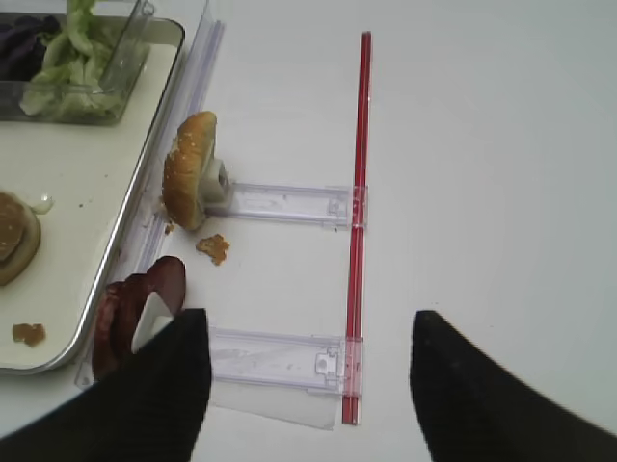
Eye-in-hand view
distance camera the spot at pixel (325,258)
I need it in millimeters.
It's roughly 369 millimeters from the lens.
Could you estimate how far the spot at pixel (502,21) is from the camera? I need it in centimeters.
52.3 centimeters or so.
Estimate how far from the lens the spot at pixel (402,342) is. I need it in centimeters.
It's 33.3 centimeters away.
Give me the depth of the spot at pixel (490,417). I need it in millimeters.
72 millimeters or so.
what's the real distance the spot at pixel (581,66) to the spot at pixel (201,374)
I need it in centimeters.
Roughly 51.4 centimeters.
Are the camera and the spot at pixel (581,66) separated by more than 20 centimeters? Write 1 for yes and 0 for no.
1
